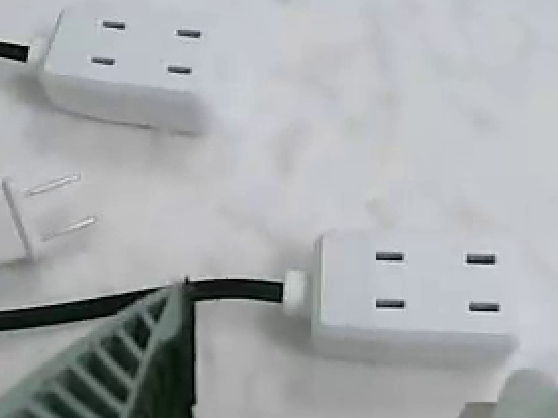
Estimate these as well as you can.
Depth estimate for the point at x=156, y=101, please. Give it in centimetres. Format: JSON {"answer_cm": 22.8}
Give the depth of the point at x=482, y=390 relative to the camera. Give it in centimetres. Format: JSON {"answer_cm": 21.3}
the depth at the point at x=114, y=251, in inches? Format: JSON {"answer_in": 8.8}
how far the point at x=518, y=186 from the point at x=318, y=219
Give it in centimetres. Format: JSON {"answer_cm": 4.9}
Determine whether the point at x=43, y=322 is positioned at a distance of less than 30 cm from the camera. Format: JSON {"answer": true}
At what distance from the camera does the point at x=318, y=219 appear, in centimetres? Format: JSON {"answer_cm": 22.8}
